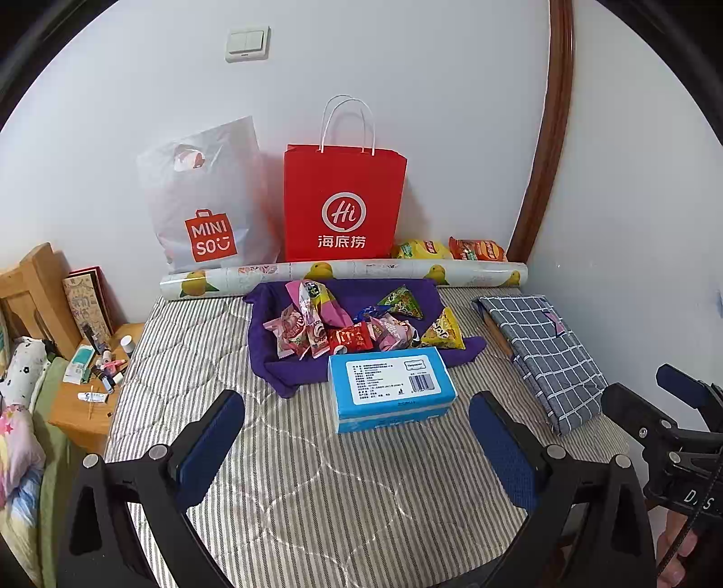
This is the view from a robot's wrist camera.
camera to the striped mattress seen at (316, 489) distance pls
About 27.5 centimetres
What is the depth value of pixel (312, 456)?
About 30.8 centimetres
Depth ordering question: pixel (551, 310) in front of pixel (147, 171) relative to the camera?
No
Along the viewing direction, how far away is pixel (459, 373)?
About 43.7 centimetres
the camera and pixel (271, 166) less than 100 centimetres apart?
Yes
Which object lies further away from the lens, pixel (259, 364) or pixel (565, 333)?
Pixel (565, 333)
